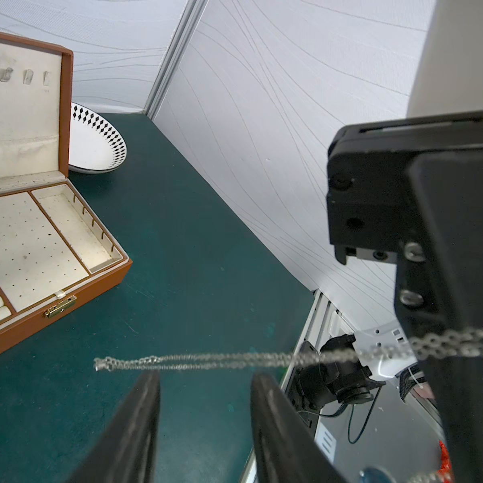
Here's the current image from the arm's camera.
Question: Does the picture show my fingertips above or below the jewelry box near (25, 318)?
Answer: In the picture, the fingertips are below the jewelry box near (25, 318).

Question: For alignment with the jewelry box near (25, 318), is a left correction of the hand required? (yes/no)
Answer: Yes.

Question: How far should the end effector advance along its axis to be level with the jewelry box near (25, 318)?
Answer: Estimated 15.7 cm.

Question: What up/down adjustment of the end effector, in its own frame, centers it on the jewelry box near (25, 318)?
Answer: It's 11.9 cm down in the gripper's frame.

